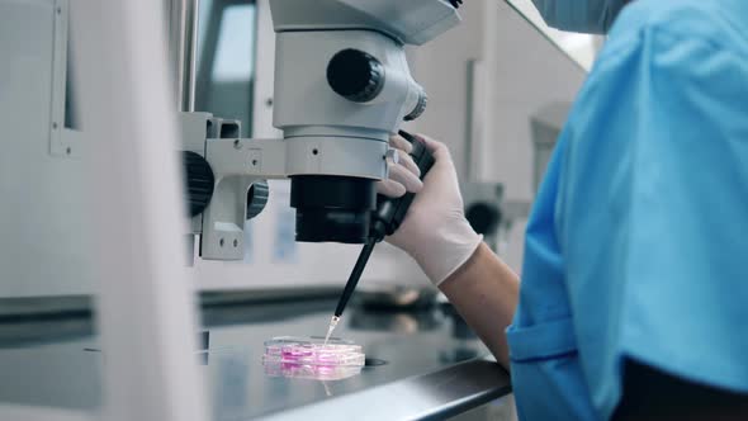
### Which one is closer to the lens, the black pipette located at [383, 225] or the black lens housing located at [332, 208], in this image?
black lens housing

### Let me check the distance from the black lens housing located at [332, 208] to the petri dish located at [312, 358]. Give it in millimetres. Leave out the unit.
203

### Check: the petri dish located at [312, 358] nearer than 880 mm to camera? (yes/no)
No

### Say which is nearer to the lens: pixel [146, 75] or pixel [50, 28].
pixel [146, 75]

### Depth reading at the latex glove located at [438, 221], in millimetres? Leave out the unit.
1228

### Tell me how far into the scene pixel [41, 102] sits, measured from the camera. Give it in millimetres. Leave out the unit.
1287

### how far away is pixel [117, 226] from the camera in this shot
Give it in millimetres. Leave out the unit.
676

